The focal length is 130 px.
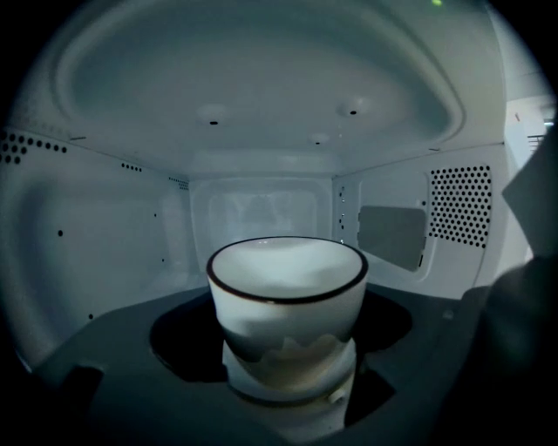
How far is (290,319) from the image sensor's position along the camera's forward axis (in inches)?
1.97

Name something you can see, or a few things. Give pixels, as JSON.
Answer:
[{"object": "cup", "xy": [286, 300]}]
